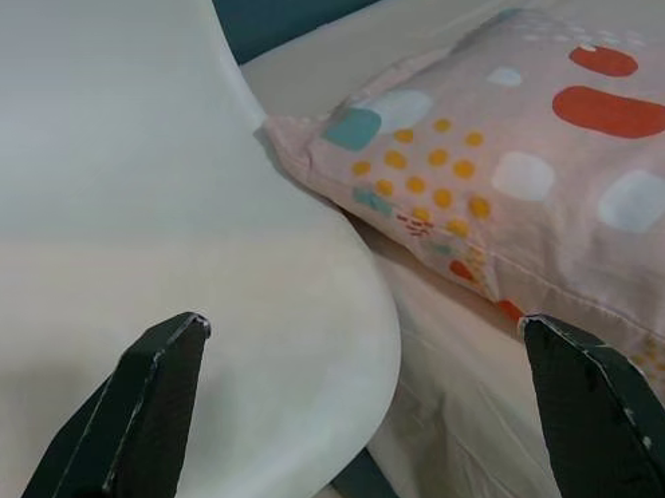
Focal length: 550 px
Query: Could you tell me how far apart pixel <235, 406> and pixel <433, 273> really are, in cm?
Result: 19.3cm.
Query: For this image, determine the depth of pixel <235, 406>. [cm]
Result: 36.1cm.
Query: What's the depth of pixel <325, 178> in this frame, in cm?
Result: 44.3cm.
Query: How far back from the lens is pixel <418, 338>, in cm?
Result: 43.8cm.
Query: Say whether pixel <353, 198> is located less than 90cm from the camera that shot this.
Result: Yep.
Query: which one closer to camera, pixel <622, 101> or pixel <433, 273>?
Result: Pixel <622, 101>.
